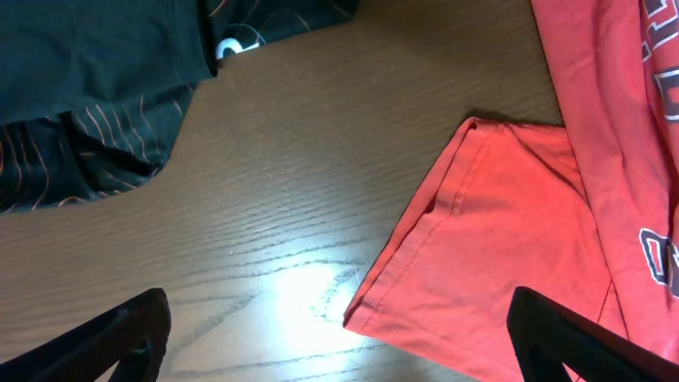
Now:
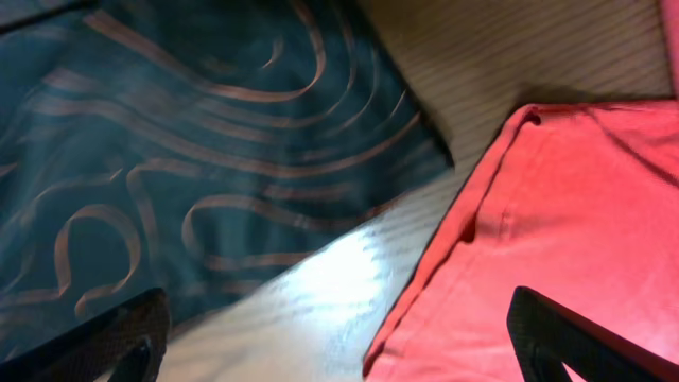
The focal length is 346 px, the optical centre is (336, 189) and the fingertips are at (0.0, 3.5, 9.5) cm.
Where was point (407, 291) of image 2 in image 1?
[384, 252]
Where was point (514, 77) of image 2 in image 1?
[462, 101]
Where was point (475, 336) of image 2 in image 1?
[434, 299]
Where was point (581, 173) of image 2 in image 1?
[508, 171]
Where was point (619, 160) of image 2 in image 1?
[532, 164]
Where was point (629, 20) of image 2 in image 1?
[533, 74]
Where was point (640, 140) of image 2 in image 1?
[545, 151]
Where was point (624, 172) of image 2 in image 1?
[536, 173]
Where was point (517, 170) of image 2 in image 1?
[464, 163]
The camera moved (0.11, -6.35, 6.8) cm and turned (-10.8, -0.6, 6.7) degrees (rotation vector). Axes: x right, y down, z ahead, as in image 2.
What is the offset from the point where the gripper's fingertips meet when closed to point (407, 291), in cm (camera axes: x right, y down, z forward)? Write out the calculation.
Match in image 1: (384, 252)
Lens distortion: small
Without the rotation = (384, 252) rotated by (10.8, 0.6, -6.7) degrees = (390, 180)
Parallax in y = 180 - 291 = -111 px
Pixels from centre = 180 - 189 = -9 px
Depth = (focal length × move down - pixels from centre × move ahead) / parallax = (346 × (-6.35) - (-9) × 6.8) / (-111) = (-2197.1 - (-61.2)) / (-111) = -2135.9 / (-111) = 19.2 cm
Right of the camera = (x - centre x) × depth / focal length = (407 - 336) × 19.2 / 346 = 3.9 cm
Down from the camera = (y - centre y) × depth / focal length = (291 - 189) × 19.2 / 346 = 5.7 cm
Offset = (right, down, depth) - fingertips = (3.9, 5.7, 19.2) - (0.0, 3.5, 9.5) = (3.9, 2.2, 9.7) cm
Would closing now pinch that exact spot? no
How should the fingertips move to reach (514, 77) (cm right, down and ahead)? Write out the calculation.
Match in image 1: (462, 101)
Lens distortion: small
Without the rotation = (462, 101) rotated by (10.8, 0.6, -6.7) degrees = (460, 11)
Parallax in y = 11 - 77 = -66 px
Pixels from centre = 11 - 189 = -178 px
Depth = (focal length × move down - pixels from centre × move ahead) / parallax = (346 × (-6.35) - (-178) × 6.8) / (-66) = (-2197.1 - (-1210.4)) / (-66) = -986.7 / (-66) = 15.0 cm
Right of the camera = (x - centre x) × depth / focal length = (514 - 336) × 15.0 / 346 = 7.7 cm
Down from the camera = (y - centre y) × depth / focal length = (77 - 189) × 15.0 / 346 = -4.9 cm
Offset = (right, down, depth) - fingertips = (7.7, -4.9, 15.0) - (0.0, 3.5, 9.5) = (7.7, -8.4, 5.5) cm
Would closing now pinch that exact spot? no
